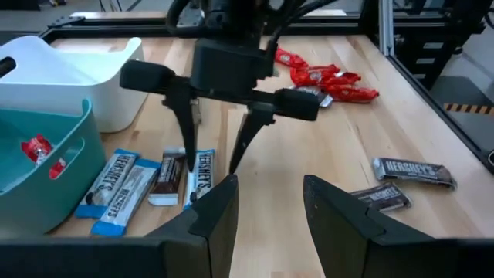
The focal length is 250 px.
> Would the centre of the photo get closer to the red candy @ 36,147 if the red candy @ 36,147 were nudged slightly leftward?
no
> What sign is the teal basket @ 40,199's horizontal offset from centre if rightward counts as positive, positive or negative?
negative
